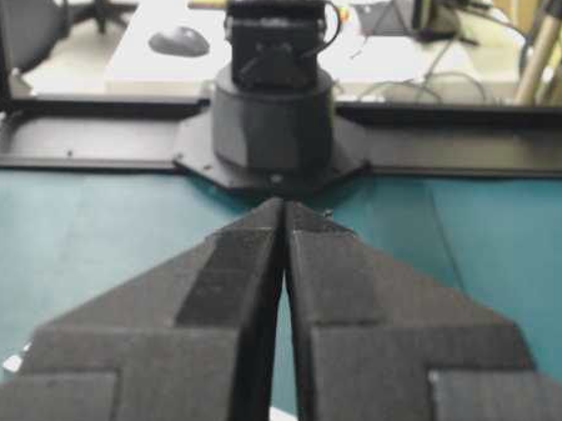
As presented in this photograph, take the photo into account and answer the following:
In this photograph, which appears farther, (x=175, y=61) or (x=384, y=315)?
(x=175, y=61)

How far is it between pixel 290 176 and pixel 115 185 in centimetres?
17.9

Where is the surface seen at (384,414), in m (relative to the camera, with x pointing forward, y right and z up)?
(0.073, 0.009, -0.018)

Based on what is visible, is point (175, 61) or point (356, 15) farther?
point (356, 15)

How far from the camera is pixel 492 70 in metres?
1.301

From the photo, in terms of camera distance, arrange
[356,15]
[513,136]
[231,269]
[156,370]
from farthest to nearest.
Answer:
[356,15]
[513,136]
[231,269]
[156,370]

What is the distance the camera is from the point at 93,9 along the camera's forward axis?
3.761 meters

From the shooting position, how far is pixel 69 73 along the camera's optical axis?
3.147m

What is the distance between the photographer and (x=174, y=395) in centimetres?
7.4

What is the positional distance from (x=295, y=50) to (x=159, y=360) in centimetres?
77.0

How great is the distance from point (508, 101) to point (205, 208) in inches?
25.88

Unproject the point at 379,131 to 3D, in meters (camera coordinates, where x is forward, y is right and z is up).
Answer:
(0.963, 0.117, 0.094)

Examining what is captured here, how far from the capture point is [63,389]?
73 mm

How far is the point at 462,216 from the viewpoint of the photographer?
780 mm

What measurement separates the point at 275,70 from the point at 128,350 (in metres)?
0.767

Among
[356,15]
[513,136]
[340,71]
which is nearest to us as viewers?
[513,136]

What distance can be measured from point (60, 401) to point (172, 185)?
0.765 meters

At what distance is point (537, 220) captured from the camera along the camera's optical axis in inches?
30.54

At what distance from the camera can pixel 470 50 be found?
1377mm

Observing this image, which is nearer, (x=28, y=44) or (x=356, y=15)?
(x=356, y=15)

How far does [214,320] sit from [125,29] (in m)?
3.798

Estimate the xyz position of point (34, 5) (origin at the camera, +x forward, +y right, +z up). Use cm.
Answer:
(242.8, -73.8, 61.4)

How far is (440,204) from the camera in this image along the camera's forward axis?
2.631 feet
